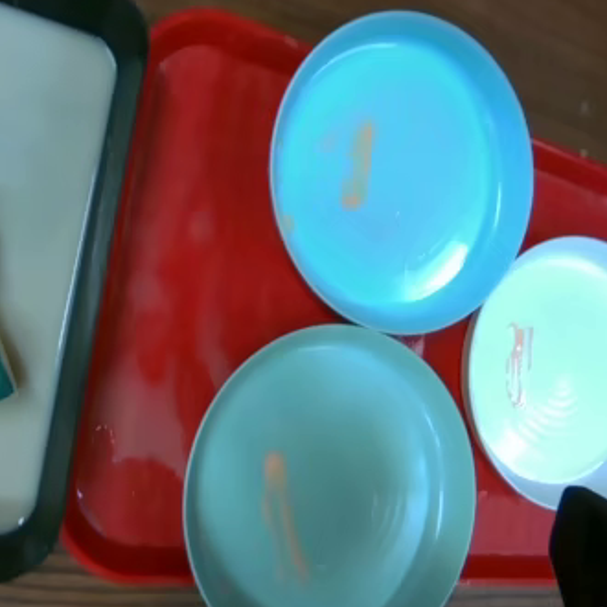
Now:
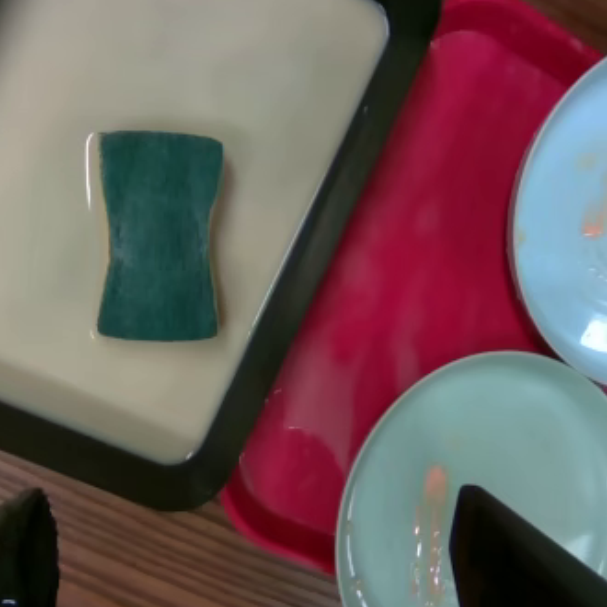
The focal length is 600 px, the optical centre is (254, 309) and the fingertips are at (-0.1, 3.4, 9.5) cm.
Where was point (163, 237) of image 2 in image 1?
out of view
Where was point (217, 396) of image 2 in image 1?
[39, 450]
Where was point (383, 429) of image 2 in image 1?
[207, 435]
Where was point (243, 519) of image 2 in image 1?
[95, 562]
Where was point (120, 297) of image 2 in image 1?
out of view
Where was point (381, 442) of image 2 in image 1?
[210, 447]
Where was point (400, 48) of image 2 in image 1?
[125, 76]
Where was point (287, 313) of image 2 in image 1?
[79, 352]
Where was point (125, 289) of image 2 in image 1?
out of view
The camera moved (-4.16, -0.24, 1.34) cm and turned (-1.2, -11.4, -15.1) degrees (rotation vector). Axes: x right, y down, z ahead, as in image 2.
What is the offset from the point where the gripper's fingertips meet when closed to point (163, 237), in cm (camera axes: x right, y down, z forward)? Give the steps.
In image 1: out of view, so can't triangulate
Depth ≈ 25.7 cm
Right of the camera = (x - centre x) · depth / focal length = (163 - 254) · 25.7 / 600 = -3.9 cm
Down from the camera = (y - centre y) · depth / focal length = (237 - 309) · 25.7 / 600 = -3.1 cm
From the fingertips = (right, down, depth) - fingertips = (-3.9, -3.1, 25.7) - (-0.1, 3.4, 9.5) = (-3.8, -6.5, 16.2) cm
Would the fingertips close on that exact spot? no
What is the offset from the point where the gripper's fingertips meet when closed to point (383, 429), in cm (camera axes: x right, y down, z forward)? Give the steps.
In image 1: (207, 435)
Lens distortion: small
Corrected for the turn = (207, 435) rotated by (1.2, 11.4, 15.1) degrees = (296, 421)
Shift in x = 296 - 383 = -87 px
Pixels from centre = 296 - 254 = 42 px
Depth = (focal length · move right - pixels from centre · move ahead) / shift = (600 · (-4.16) - 42 · 1.34) / (-87) = (-2496 - 56.28) / (-87) = -2552.28 / (-87) = 29.3 cm
Right of the camera = (x - centre x) · depth / focal length = (383 - 254) · 29.3 / 600 = 6.3 cm
Down from the camera = (y - centre y) · depth / focal length = (429 - 309) · 29.3 / 600 = 5.9 cm
From the fingertips = (right, down, depth) - fingertips = (6.3, 5.9, 29.3) - (-0.1, 3.4, 9.5) = (6.4, 2.5, 19.8) cm
Would the fingertips close on that exact spot? no
